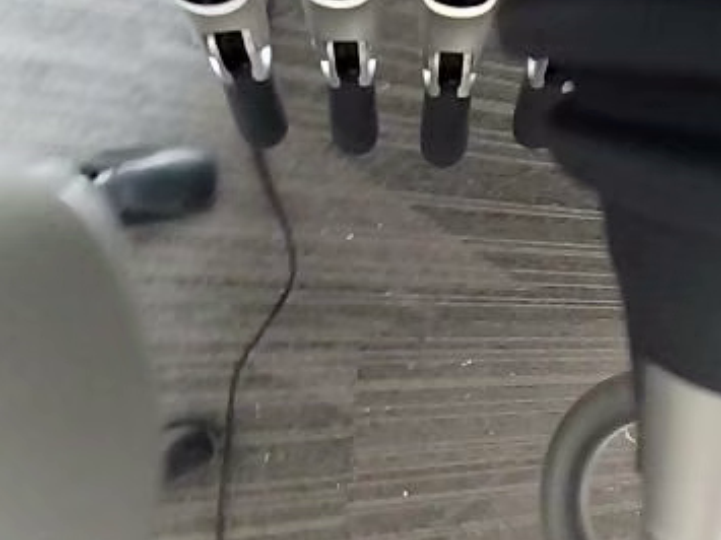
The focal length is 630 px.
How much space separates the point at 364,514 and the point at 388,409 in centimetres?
12.7

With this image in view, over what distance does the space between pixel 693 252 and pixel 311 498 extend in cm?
69.9

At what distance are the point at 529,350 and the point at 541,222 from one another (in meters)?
0.158

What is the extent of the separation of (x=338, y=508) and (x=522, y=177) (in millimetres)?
430

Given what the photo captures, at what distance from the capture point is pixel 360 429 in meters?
0.708

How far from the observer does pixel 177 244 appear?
0.622 meters

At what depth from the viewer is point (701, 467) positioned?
0.239 ft

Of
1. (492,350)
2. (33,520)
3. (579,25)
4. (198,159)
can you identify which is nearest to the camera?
(579,25)

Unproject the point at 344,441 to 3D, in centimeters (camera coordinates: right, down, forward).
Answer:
(-1.8, 18.9, 70.5)

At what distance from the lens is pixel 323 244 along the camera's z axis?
661 mm

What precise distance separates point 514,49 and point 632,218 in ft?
0.079

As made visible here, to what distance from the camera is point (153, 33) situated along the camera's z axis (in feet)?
1.923

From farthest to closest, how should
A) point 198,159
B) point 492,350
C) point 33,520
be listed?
1. point 492,350
2. point 198,159
3. point 33,520

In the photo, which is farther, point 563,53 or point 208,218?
point 208,218

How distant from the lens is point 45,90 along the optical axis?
0.572 m

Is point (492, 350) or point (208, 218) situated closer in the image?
point (208, 218)

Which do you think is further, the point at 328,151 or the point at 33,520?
the point at 328,151

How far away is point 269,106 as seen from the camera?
169mm

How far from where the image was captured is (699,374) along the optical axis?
0.225 ft

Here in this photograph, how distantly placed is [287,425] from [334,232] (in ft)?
0.690

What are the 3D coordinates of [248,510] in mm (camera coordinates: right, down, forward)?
(-116, 253, 688)

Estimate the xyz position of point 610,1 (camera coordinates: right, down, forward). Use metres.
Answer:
(0.023, -0.025, 0.055)

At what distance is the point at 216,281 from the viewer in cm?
63.8
